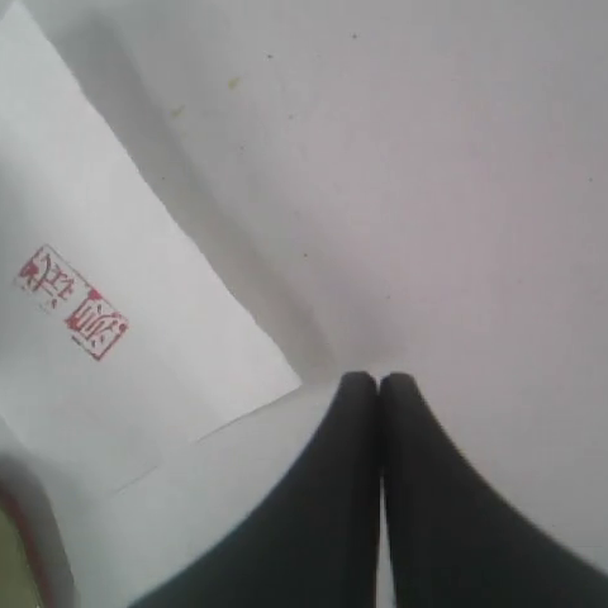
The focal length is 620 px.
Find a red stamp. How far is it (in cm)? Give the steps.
Pixel: (56, 285)
Edges: (29, 261), (114, 344)
Apparent span = √((114 - 29)² + (344 - 261)²) = 119 px
Actual span ≈ 4.1 cm
Depth = focal length × actual span / apparent span = 620 × 4.1 / 119 = 21.4 cm
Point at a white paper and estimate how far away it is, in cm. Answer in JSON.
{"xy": [53, 180], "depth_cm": 21.5}
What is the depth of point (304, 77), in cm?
20.4
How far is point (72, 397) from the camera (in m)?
0.23
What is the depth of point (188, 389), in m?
0.22
